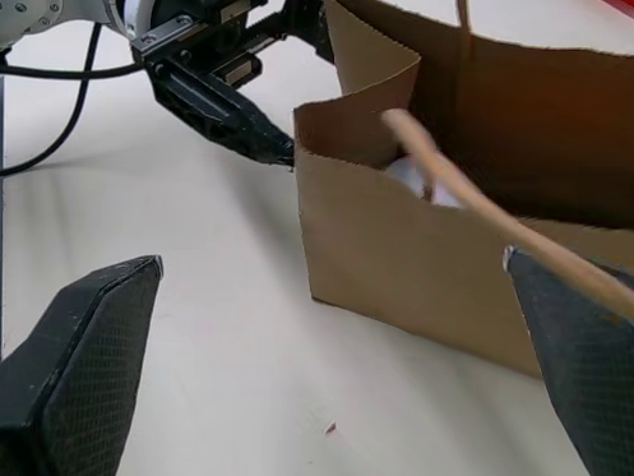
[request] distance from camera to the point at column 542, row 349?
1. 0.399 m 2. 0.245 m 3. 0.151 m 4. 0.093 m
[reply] 4.
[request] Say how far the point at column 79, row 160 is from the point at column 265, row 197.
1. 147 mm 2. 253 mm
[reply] 1.
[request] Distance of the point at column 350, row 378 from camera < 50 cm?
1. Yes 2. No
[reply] 1.
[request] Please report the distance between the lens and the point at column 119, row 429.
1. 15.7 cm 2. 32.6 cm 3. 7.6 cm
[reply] 3.
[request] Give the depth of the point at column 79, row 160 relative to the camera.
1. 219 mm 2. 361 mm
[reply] 2.
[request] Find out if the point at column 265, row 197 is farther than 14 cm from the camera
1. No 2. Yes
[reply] 2.
